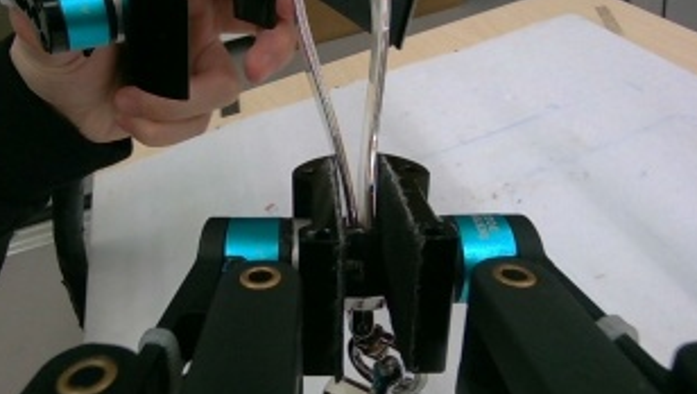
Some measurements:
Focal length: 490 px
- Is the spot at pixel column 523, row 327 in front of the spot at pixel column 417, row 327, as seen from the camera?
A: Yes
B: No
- A: Yes
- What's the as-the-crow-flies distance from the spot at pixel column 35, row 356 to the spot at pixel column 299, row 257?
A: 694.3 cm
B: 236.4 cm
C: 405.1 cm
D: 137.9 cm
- D: 137.9 cm
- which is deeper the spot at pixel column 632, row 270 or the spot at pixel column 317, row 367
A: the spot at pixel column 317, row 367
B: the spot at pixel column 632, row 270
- B: the spot at pixel column 632, row 270
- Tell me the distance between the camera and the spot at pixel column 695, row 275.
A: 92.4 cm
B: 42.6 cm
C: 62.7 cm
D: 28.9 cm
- D: 28.9 cm
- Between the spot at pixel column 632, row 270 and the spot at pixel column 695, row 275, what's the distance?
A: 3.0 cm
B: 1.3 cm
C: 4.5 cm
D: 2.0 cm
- A: 3.0 cm
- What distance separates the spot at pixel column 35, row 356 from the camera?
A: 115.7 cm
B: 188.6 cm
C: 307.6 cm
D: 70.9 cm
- A: 115.7 cm
